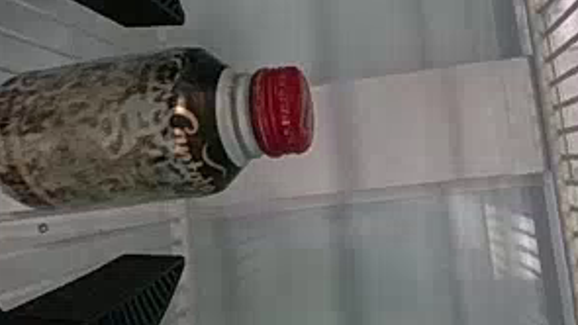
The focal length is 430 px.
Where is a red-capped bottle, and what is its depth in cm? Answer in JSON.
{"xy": [112, 130], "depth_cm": 15.9}
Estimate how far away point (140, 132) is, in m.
0.158
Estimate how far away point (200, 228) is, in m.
0.341
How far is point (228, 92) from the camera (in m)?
0.166
